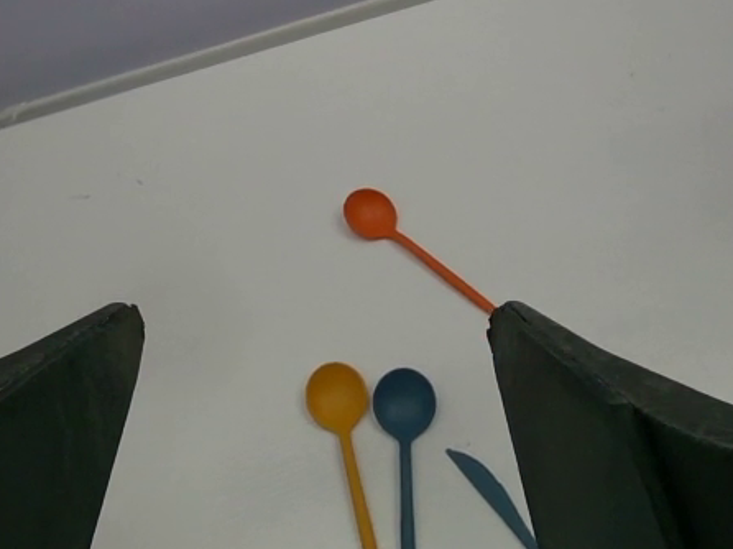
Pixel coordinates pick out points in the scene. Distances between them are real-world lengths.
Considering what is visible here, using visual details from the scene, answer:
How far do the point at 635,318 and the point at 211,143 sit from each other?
390mm

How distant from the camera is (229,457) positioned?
43.0 cm

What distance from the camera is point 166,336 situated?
1.588ft

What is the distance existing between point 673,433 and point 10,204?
2.045 ft

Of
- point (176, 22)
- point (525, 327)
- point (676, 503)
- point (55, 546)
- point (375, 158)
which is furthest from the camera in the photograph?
point (176, 22)

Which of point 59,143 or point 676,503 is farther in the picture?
point 59,143

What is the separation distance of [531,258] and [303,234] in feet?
0.593

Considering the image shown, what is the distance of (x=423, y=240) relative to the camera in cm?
51.1

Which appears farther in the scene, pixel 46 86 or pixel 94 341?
pixel 46 86

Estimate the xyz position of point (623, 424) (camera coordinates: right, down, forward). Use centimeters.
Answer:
(3.2, 1.9, 8.3)

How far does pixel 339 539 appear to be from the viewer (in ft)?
1.303

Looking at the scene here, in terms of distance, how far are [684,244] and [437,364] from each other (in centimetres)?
20.9

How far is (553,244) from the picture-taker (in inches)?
19.60

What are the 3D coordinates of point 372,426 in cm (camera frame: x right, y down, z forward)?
(0.3, 10.0, 43.3)

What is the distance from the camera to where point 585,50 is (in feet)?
2.018

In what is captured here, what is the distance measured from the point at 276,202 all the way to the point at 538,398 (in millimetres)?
447

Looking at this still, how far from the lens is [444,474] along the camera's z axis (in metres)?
0.413

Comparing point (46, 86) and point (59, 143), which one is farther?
point (46, 86)

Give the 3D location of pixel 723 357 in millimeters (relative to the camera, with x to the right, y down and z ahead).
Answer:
(237, 55, 438)

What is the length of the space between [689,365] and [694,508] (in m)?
0.413

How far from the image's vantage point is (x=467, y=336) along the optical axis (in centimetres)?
46.3

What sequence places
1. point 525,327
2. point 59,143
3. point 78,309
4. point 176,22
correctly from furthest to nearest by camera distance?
point 176,22 → point 59,143 → point 78,309 → point 525,327

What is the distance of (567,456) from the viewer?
0.341ft
